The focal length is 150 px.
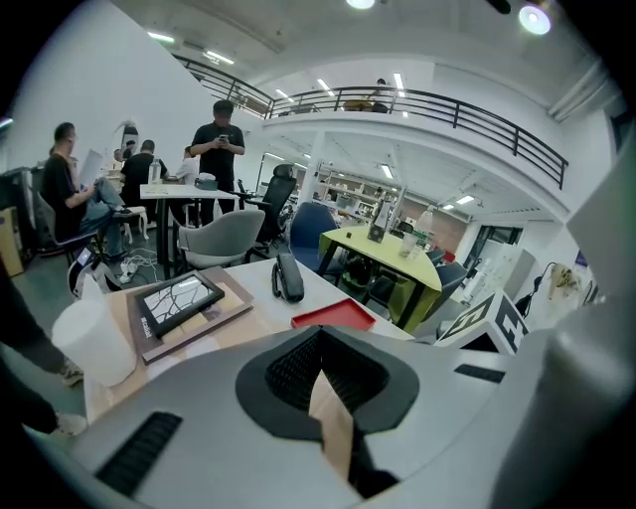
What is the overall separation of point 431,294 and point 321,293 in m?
0.528

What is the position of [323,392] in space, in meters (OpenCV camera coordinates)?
(0.007, 0.220, 0.186)

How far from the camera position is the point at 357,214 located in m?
3.094

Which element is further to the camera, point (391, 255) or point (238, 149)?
point (238, 149)

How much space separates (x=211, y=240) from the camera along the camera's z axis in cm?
58.6

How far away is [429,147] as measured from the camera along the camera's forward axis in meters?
1.872

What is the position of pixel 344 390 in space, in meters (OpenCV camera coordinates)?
(0.016, 0.087, 0.074)

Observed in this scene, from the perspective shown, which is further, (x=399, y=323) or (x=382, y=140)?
(x=382, y=140)

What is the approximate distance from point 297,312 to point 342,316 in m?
0.112

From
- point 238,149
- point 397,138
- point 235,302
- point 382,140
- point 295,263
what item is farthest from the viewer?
point 382,140

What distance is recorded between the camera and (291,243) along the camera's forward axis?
1.222 meters

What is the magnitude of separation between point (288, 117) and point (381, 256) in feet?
14.448

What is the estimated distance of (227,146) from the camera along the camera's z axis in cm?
112.9

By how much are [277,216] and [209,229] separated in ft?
2.958

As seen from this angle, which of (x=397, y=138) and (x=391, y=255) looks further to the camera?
(x=397, y=138)

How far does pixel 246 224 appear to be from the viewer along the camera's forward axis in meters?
0.655

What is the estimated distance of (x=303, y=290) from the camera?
14.36 inches

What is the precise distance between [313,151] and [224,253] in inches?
132.05

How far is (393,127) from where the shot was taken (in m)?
2.070

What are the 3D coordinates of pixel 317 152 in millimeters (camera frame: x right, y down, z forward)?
(-41, -2271, 3010)

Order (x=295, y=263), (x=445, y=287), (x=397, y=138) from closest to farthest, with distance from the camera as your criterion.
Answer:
(x=295, y=263)
(x=445, y=287)
(x=397, y=138)

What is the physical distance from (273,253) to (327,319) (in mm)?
1737

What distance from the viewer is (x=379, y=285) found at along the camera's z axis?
3.429 feet
